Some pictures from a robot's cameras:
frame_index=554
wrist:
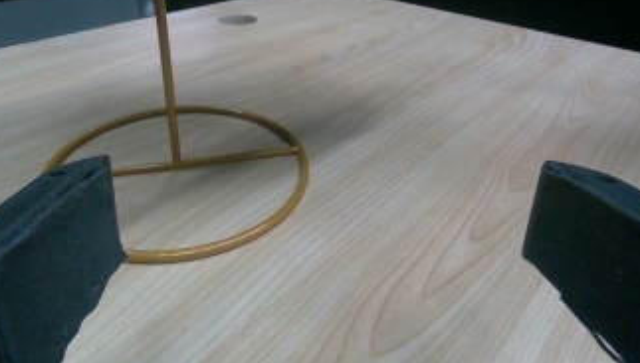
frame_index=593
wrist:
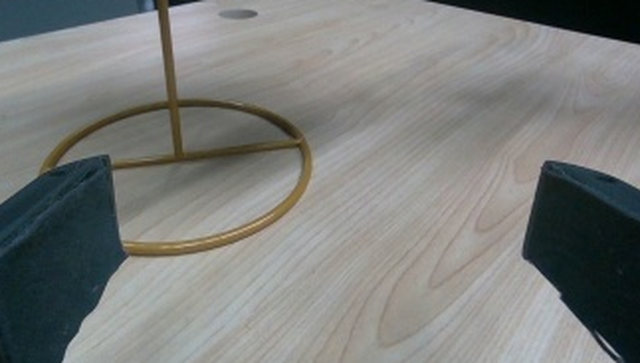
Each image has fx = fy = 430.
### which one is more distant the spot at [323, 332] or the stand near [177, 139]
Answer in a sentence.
Out of the spot at [323, 332] and the stand near [177, 139], the one further from the camera is the stand near [177, 139].

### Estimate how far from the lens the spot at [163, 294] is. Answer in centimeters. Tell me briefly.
The spot at [163, 294] is at a depth of 17.8 cm.

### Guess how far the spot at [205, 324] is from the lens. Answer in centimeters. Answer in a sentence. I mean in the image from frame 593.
The camera is separated from the spot at [205, 324] by 16.9 cm.

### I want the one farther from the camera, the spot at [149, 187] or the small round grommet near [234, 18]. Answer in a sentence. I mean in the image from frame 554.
Depth comparison of the spot at [149, 187] and the small round grommet near [234, 18]: the farther is the small round grommet near [234, 18].

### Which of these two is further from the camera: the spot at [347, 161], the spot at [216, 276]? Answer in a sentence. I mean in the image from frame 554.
Between the spot at [347, 161] and the spot at [216, 276], the one lying at greater depth is the spot at [347, 161].

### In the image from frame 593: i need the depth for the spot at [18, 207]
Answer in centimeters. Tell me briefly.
The camera depth at the spot at [18, 207] is 6.5 cm.

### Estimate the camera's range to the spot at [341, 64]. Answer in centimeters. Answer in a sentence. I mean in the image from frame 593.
Seen from the camera, the spot at [341, 64] lies at a depth of 40.9 cm.

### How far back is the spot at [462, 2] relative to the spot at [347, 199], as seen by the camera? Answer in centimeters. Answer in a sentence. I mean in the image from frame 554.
Seen from the camera, the spot at [462, 2] lies further off than the spot at [347, 199] by about 74.8 cm.

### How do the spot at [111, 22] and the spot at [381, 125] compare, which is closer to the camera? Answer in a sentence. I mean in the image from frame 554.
In the depth comparison of the spot at [111, 22] and the spot at [381, 125], the closer one is the spot at [381, 125].

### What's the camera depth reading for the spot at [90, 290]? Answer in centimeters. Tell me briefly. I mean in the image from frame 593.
The spot at [90, 290] sits 7.6 cm from the camera.

